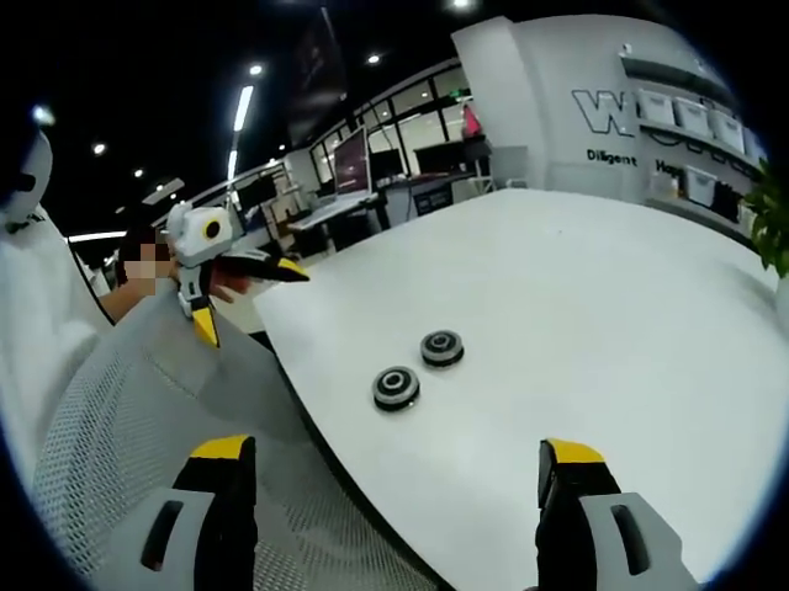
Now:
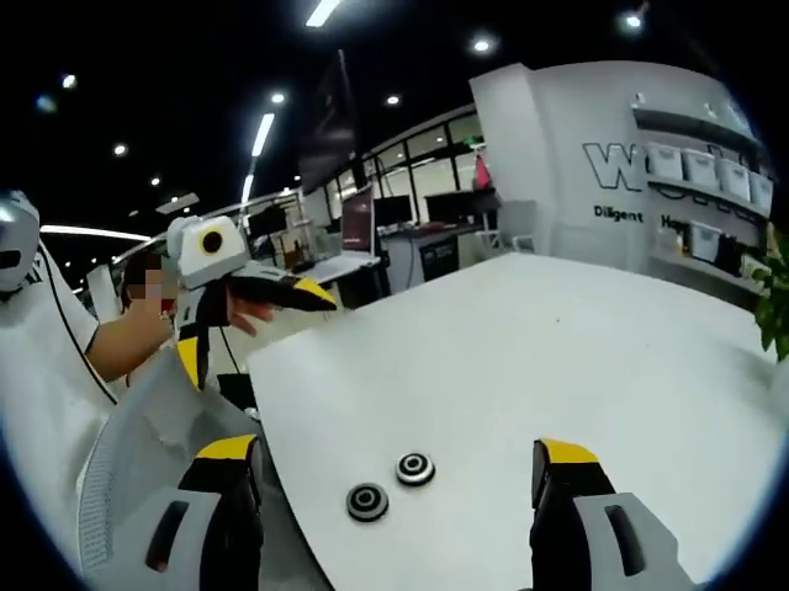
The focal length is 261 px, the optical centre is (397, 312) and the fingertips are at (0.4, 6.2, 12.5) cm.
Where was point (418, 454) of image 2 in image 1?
[444, 333]
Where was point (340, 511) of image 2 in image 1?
[366, 403]
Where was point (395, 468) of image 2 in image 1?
[420, 349]
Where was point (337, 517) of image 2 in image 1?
[362, 413]
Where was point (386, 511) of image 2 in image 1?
[417, 394]
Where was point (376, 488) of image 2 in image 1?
[404, 370]
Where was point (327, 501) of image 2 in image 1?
[350, 399]
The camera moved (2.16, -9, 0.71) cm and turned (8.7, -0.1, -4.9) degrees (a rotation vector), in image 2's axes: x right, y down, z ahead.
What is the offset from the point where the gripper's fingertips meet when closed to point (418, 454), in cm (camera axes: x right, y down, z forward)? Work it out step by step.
Same point in image 1: (444, 333)
Lens distortion: too large to triangulate
Depth by eye ≈ 25.7 cm
Right of the camera ≈ 2.3 cm
Down from the camera ≈ 15.7 cm
Offset = (right, down, depth) − fingertips = (2.3, 15.7, 25.7) − (0.4, 6.2, 12.5) = (1.9, 9.5, 13.2) cm
Would closing now pinch that exact spot? no
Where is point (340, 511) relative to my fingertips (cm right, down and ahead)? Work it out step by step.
Same point in image 1: (366, 403)
Lens distortion: too large to triangulate
Depth by eye ≈ 21.4 cm
Right of the camera ≈ -6.1 cm
Down from the camera ≈ 21.3 cm
Offset = (right, down, depth) − fingertips = (-6.1, 21.3, 21.4) − (0.4, 6.2, 12.5) = (-6.5, 15.1, 8.9) cm
Would closing now pinch that exact spot? no
